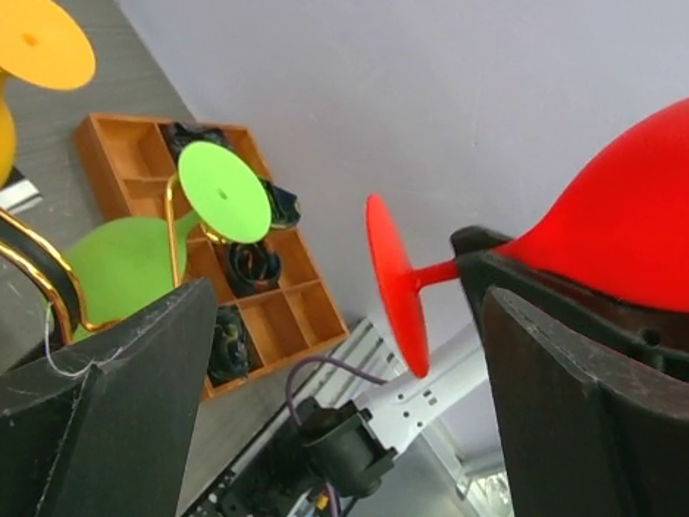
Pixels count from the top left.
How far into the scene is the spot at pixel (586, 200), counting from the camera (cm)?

~20.0 cm

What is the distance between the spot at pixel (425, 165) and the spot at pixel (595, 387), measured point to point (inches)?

~28.7 in

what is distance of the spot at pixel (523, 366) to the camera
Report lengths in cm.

~11.5 cm

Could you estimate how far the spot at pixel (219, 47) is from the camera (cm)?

~85.9 cm

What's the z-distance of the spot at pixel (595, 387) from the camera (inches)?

~3.3 in

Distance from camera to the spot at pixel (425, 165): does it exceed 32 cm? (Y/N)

Y

